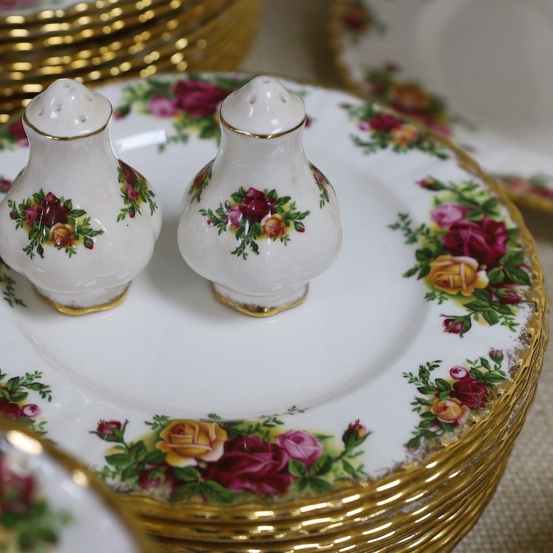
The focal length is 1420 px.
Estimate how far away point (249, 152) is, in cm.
43.2
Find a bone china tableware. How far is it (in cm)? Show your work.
Location: (75, 207)
Edges: (65, 79), (83, 312)
Size in the image = sqrt((83 - 65)**2 + (312 - 79)**2) = 234 px
Physical size ~ 7.3 cm
Depth = focal length * physical size / size in the image = 1420 * 7.3 / 234 = 44.3 cm
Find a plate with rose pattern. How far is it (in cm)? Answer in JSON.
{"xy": [217, 361], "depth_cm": 44.8}
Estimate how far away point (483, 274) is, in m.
0.459
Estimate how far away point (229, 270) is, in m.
0.444
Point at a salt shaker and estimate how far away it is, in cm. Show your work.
Location: (261, 207)
Edges: (256, 314), (263, 77)
Size in the image = sqrt((263 - 256)**2 + (314 - 77)**2) = 237 px
Physical size ~ 7.4 cm
Depth = focal length * physical size / size in the image = 1420 * 7.4 / 237 = 44.3 cm
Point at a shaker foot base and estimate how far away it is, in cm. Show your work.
Location: (83, 300)
Edges: (39, 296), (126, 296)
Size in the image = 126 - 39 = 87 px
Physical size ~ 2.8 cm
Depth = focal length * physical size / size in the image = 1420 * 2.8 / 87 = 45.7 cm
